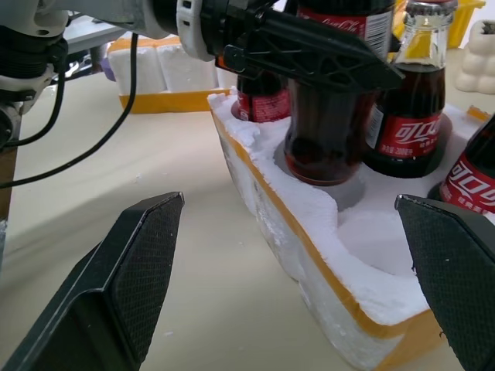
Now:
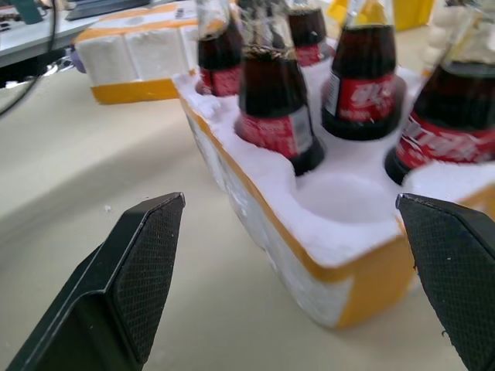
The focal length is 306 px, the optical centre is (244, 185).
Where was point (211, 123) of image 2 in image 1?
[251, 151]
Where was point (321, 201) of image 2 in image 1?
[363, 241]
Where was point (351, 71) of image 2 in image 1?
[397, 108]
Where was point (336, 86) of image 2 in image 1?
[379, 120]
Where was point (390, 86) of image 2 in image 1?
[436, 124]
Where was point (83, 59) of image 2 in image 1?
[113, 69]
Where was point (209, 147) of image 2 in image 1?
[244, 172]
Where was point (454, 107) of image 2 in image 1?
out of view
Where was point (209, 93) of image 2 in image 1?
[247, 117]
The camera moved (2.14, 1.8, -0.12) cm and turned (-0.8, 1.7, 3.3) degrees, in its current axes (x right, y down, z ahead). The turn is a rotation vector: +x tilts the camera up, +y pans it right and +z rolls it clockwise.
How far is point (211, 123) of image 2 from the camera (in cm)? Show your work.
In image 1: (251, 151)
Lens distortion: small
Without the rotation = (251, 151) rotated by (0.8, -1.7, -3.3) degrees = (240, 147)
Disparity in x = 240 - 211 = 29 px
Pixels from centre = 240 - 244 = -4 px
Depth = (focal length * move right - pixels from centre * move ahead) / disparity = (306 * 2.14 - (-4) * (-0.12)) / 29 = (654.84 - 0.48) / 29 = 654.36 / 29 = 22.6 cm
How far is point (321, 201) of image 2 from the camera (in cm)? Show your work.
In image 1: (363, 241)
Lens distortion: small
Without the rotation = (363, 241) rotated by (0.8, -1.7, -3.3) degrees = (355, 229)
Disparity in x = 355 - 321 = 34 px
Pixels from centre = 355 - 244 = 111 px
Depth = (focal length * move right - pixels from centre * move ahead) / disparity = (306 * 2.14 - 111 * (-0.12)) / 34 = (654.84 - (-13.32)) / 34 = 668.16 / 34 = 19.7 cm
